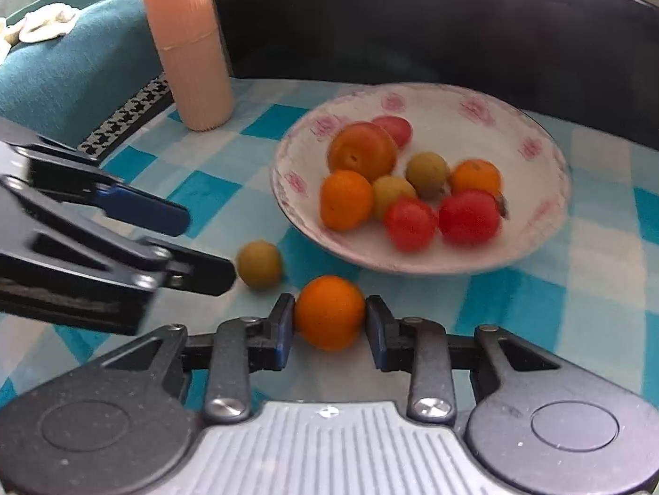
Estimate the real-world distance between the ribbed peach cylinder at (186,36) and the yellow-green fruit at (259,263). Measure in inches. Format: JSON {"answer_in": 8.3}
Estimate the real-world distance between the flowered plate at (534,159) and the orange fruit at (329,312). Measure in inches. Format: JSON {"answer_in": 6.8}
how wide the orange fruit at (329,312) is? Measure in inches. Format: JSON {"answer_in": 1.1}
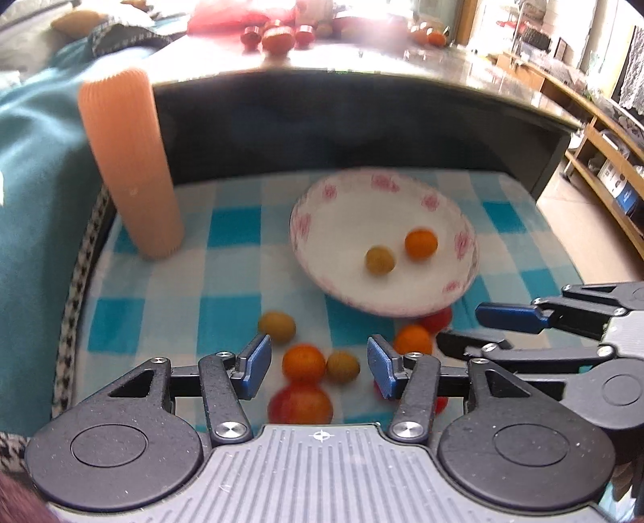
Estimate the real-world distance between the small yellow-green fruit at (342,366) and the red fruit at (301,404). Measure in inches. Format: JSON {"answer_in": 1.8}
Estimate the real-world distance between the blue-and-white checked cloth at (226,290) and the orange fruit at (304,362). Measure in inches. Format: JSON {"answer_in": 4.2}
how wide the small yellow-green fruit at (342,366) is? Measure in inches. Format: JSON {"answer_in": 1.0}
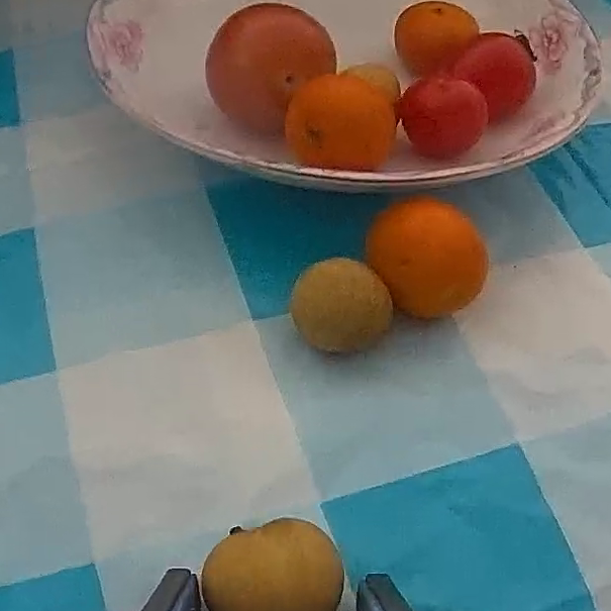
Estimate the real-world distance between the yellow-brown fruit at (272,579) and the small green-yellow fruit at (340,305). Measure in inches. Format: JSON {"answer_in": 3.2}
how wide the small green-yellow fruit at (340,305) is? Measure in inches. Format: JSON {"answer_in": 1.0}
